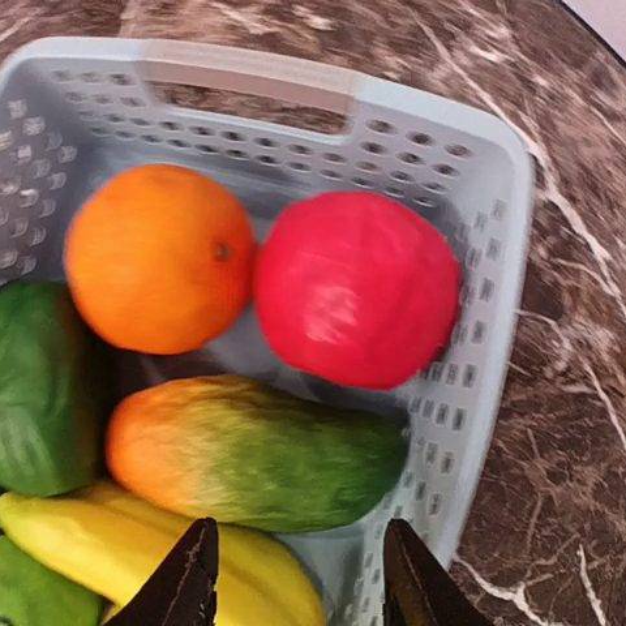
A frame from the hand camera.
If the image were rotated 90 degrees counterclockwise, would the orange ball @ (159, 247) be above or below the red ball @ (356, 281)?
below

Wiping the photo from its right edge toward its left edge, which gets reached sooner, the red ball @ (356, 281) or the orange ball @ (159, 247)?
the red ball

